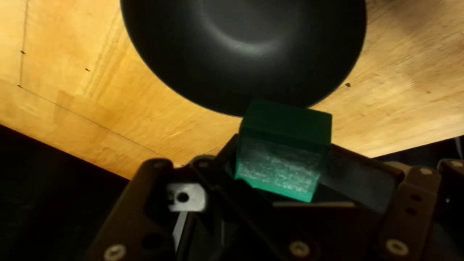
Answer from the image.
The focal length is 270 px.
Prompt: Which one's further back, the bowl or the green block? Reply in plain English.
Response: The bowl, by depth.

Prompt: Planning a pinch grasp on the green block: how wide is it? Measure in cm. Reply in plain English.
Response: It measures about 4.1 centimeters.

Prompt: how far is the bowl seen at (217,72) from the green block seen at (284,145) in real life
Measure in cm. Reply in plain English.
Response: Roughly 18.1 centimeters in a straight line.

